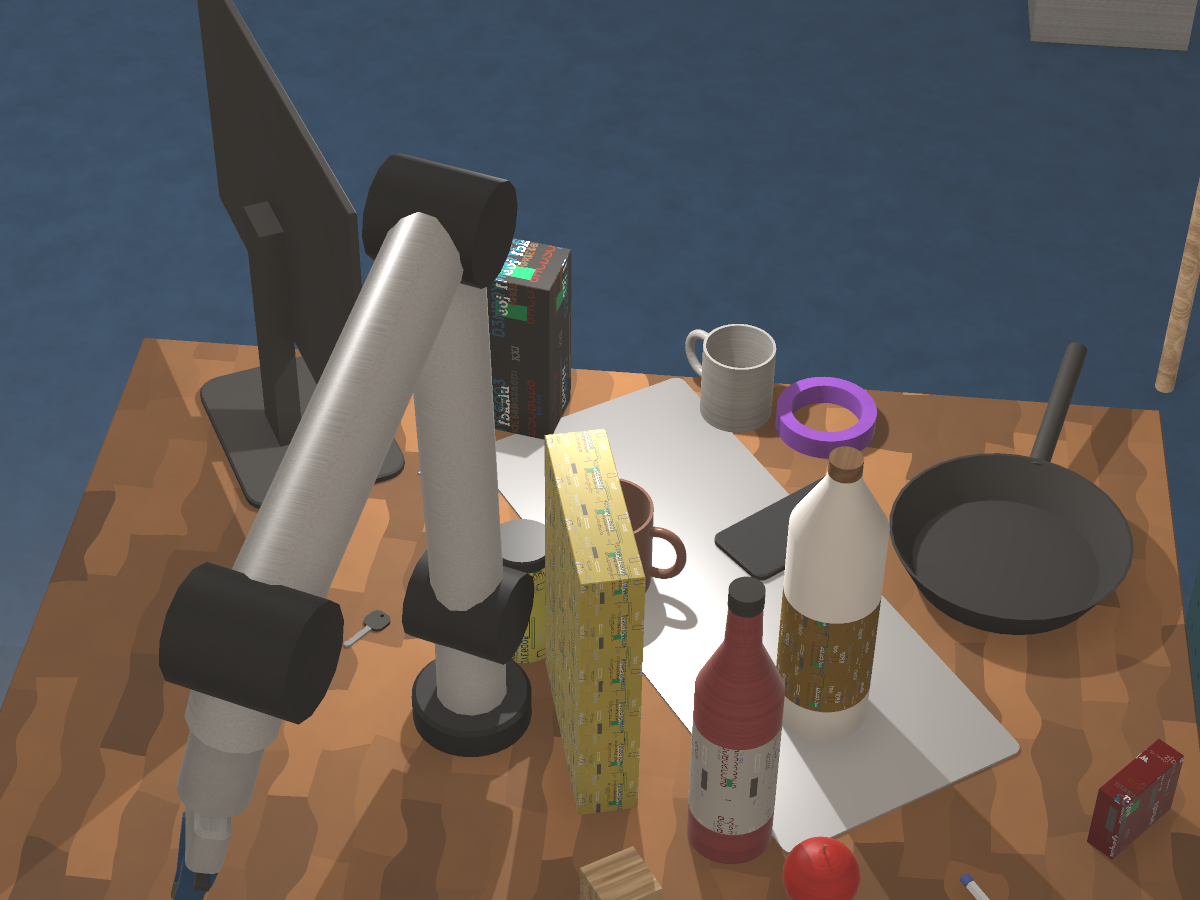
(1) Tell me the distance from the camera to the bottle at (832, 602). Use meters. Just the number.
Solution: 2.09
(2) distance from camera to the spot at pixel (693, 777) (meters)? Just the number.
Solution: 2.06
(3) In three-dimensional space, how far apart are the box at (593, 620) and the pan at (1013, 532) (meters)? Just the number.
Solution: 0.61
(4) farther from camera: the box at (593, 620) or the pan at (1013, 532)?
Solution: pan
